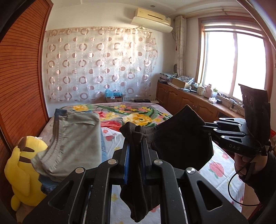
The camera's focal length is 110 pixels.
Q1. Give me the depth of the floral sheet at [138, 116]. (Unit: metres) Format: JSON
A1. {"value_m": 1.089}

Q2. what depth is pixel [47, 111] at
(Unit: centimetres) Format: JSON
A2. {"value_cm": 85.3}

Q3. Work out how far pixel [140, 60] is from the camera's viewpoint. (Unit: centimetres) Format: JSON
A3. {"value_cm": 178.2}

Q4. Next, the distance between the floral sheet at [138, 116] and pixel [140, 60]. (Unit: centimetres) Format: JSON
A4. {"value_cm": 124.9}

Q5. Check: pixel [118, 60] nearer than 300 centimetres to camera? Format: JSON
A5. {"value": true}

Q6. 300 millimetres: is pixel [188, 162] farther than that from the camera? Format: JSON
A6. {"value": false}

